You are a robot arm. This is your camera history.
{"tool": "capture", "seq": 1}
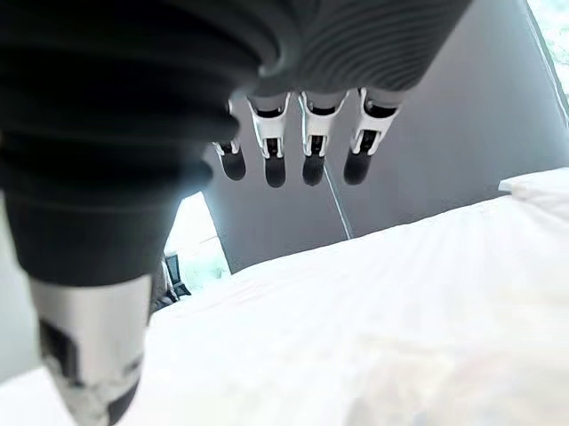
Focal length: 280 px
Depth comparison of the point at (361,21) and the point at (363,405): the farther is the point at (363,405).
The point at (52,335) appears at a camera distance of 8 centimeters.
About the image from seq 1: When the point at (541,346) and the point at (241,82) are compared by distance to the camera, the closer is the point at (241,82).
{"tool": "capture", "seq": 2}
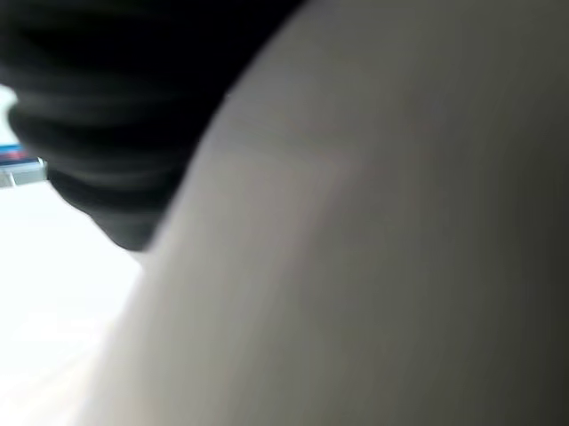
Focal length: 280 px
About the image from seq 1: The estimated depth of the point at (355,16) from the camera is 8 centimeters.
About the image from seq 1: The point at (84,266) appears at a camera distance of 7 centimeters.
